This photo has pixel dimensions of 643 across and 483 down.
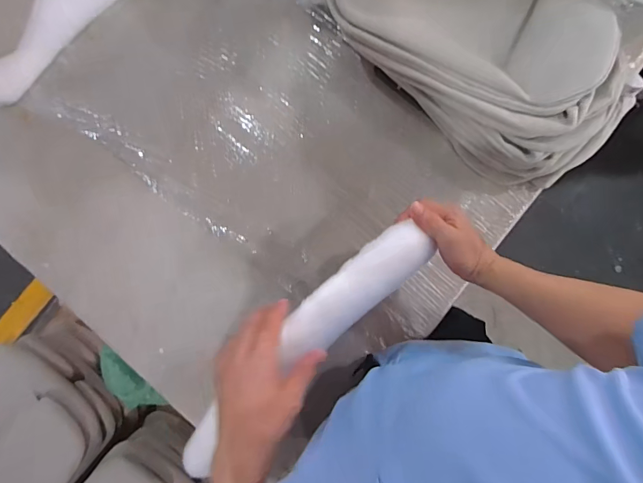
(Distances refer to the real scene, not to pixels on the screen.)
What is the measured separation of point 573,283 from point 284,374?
1.079 feet

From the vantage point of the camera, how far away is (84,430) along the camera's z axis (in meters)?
1.100

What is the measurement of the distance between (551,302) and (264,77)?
0.626 metres

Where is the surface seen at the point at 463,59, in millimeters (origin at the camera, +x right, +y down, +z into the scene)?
(222, -283, 626)

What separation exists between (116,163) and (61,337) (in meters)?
0.776

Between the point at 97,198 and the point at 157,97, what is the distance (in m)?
0.228

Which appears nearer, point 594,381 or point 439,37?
point 594,381

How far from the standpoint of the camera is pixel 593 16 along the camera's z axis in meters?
0.602

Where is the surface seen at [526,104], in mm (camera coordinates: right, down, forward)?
(305, -203, 595)

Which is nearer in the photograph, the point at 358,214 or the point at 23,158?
the point at 358,214

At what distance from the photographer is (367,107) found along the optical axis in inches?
29.23

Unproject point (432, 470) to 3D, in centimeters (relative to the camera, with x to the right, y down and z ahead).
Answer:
(7.0, 14.3, 24.4)

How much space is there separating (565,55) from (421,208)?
0.355 metres

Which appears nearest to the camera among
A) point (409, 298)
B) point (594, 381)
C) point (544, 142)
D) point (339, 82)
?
point (594, 381)

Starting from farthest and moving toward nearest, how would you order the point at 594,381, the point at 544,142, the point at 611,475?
the point at 544,142 > the point at 594,381 > the point at 611,475

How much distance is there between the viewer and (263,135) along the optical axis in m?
0.749

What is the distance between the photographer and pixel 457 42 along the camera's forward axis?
25.24 inches

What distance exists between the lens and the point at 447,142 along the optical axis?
0.689 m

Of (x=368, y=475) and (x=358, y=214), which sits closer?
(x=368, y=475)

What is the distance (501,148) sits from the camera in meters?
0.612

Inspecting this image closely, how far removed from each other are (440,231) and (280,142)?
1.262 feet

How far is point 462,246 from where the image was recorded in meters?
0.483

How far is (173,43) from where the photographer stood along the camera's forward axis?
0.813m
